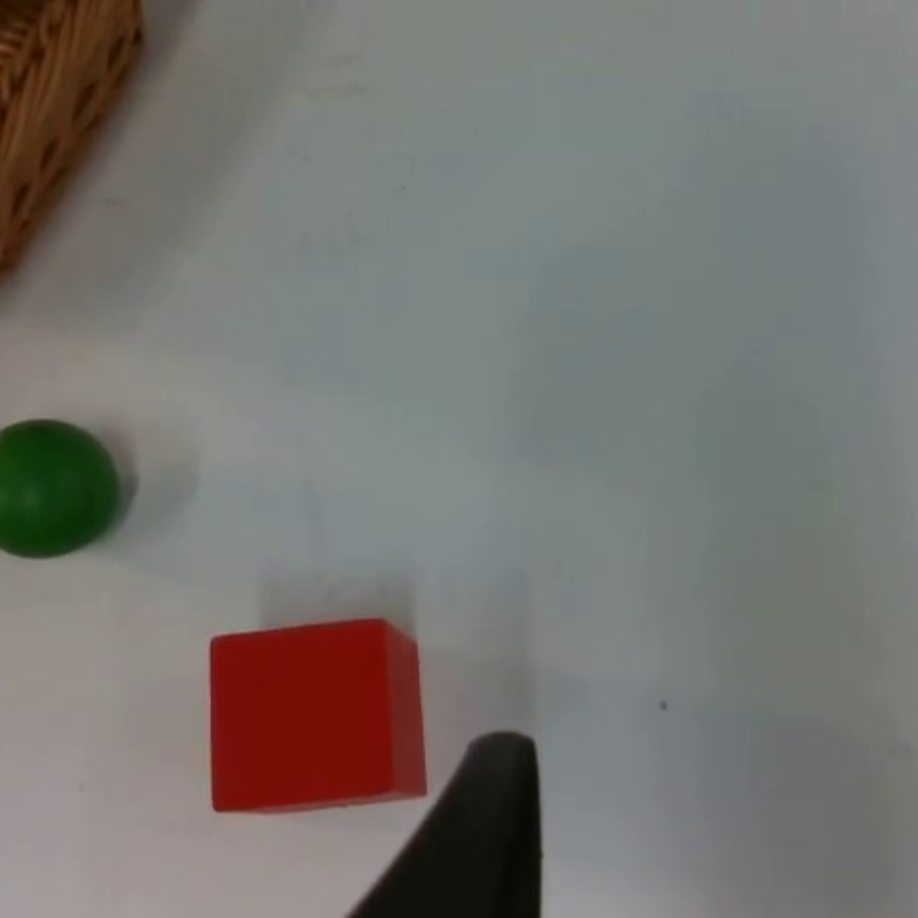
Dragging the mouse pointer from the green ball to the red cube @ (314, 704) in this image, which way would it move, left or right? Right
In image pixel coordinates, with x growing rightward, does the red cube @ (314, 704) have a larger x value than the green ball? Yes
